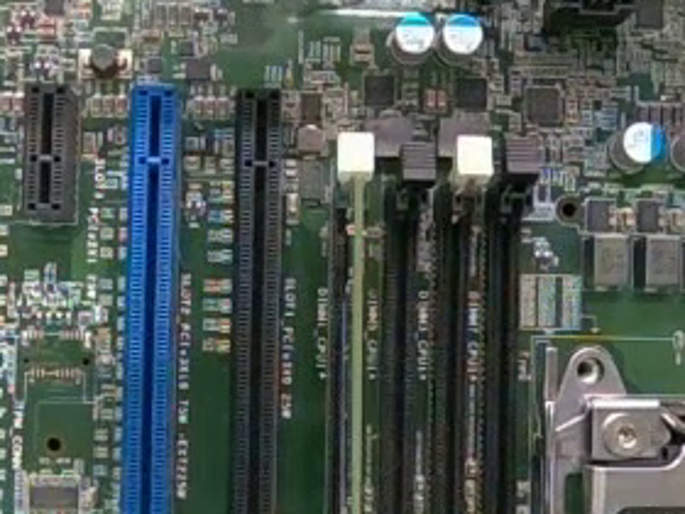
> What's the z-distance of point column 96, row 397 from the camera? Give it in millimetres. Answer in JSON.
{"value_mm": 189}
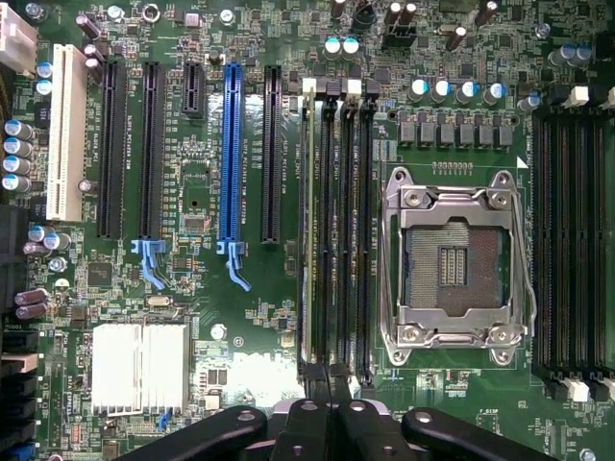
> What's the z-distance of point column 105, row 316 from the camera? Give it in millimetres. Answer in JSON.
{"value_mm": 193}
